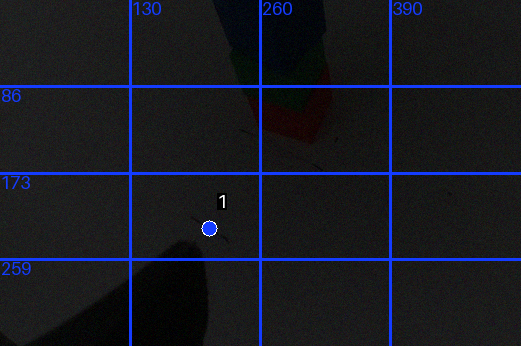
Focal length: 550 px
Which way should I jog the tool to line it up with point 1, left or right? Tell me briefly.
With respect to the fingers, point 1 is located on the left.
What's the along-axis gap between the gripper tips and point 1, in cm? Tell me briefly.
The remaining forward travel before the fingers are even with point 1 is 27.9 cm.
